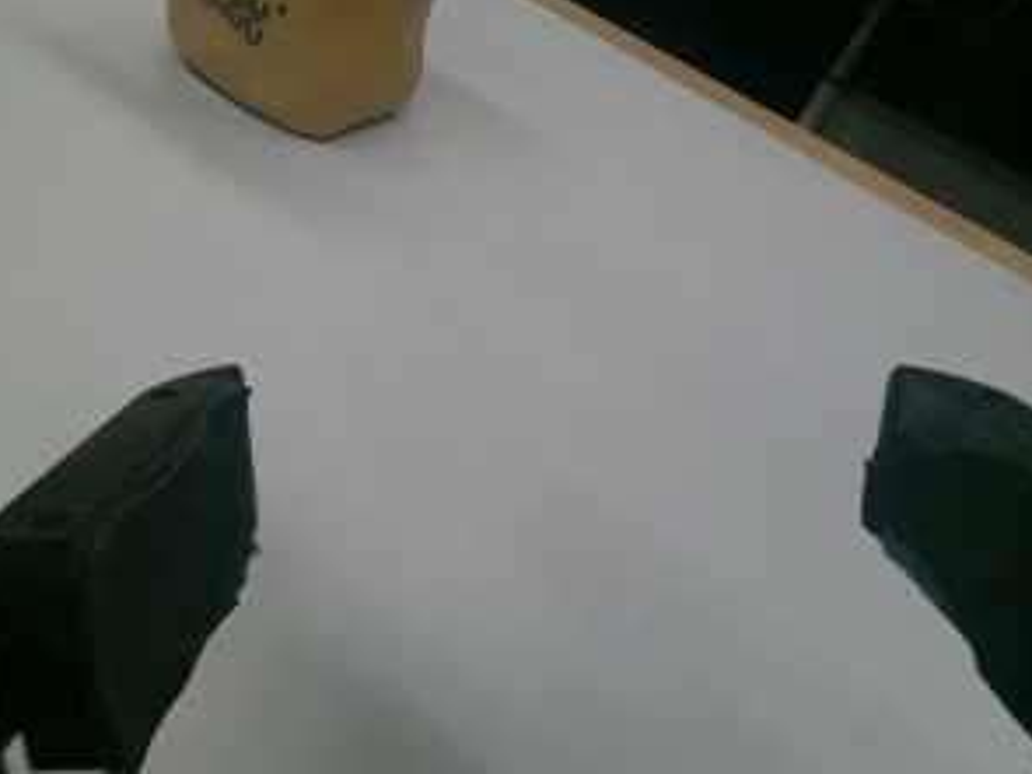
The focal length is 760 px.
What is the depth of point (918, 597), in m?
0.182
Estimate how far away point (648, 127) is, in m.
0.338
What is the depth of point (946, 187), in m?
1.508
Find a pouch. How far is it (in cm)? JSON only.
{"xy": [302, 22], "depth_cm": 22.0}
